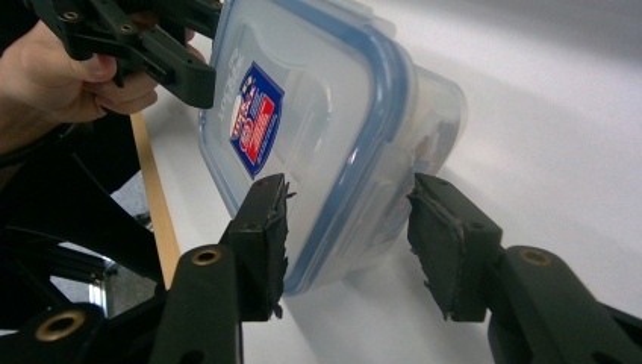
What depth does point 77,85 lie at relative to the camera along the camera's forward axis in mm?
220

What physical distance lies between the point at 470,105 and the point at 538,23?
55mm

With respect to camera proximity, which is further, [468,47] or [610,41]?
[468,47]

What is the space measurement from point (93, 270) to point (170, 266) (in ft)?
4.837

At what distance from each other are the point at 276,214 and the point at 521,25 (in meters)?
0.169

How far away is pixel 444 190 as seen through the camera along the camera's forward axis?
0.089 meters

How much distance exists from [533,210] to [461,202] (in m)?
0.064

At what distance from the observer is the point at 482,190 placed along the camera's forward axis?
0.138 metres

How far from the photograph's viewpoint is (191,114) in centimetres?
27.6

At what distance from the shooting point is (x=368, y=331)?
0.436ft

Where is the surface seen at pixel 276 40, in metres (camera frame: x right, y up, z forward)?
(-0.017, 0.055, 0.129)

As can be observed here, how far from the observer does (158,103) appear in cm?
31.4

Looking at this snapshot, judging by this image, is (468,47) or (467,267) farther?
(468,47)

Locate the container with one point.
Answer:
[318, 137]

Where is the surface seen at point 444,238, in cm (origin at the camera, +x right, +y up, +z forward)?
(2.9, -1.3, 7.7)

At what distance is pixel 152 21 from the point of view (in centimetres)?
20.1

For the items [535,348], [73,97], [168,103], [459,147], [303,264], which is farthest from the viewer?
[168,103]

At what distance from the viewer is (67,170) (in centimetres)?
37.0
